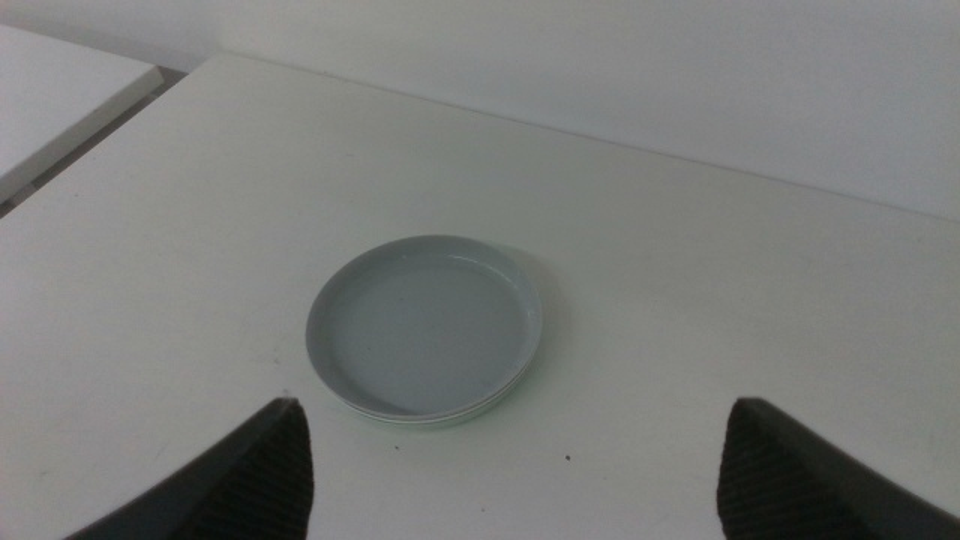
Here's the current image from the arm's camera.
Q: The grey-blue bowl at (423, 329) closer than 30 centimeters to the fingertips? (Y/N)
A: N
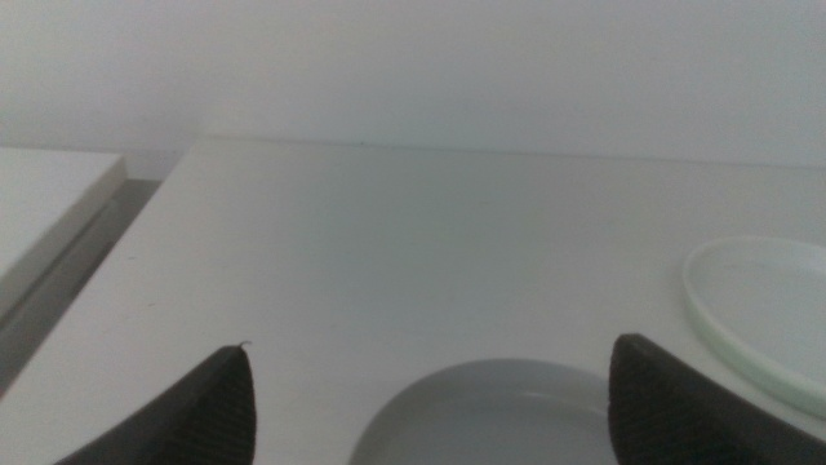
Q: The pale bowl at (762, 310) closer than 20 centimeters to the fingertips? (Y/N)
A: N
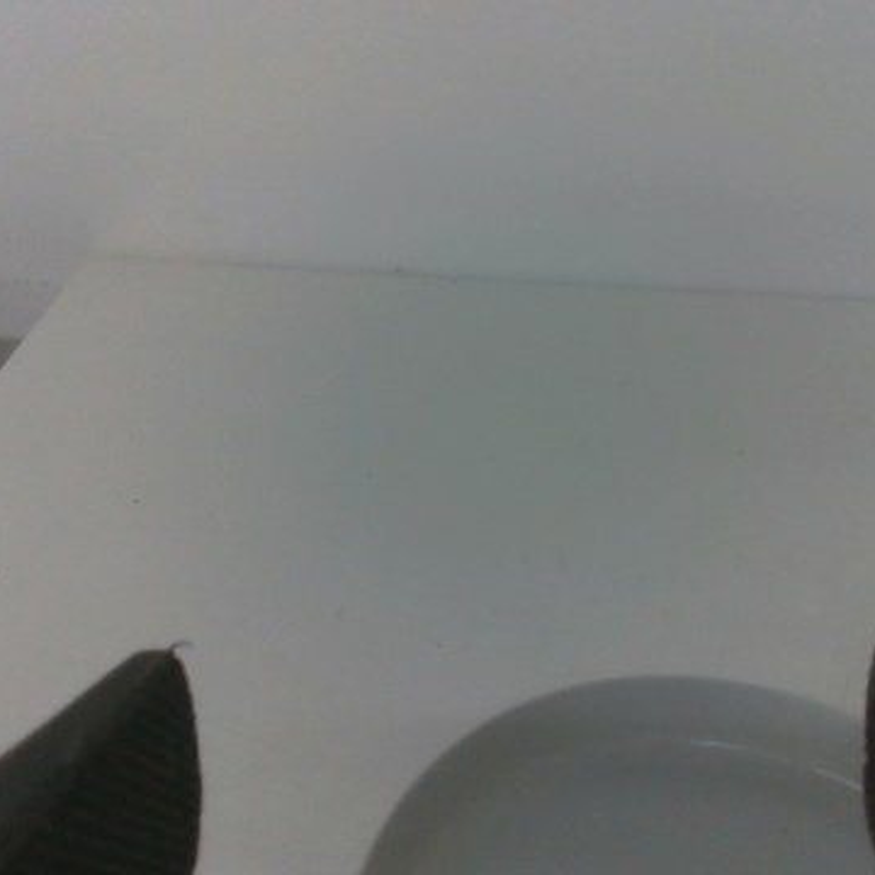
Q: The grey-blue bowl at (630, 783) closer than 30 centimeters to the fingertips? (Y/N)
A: Y
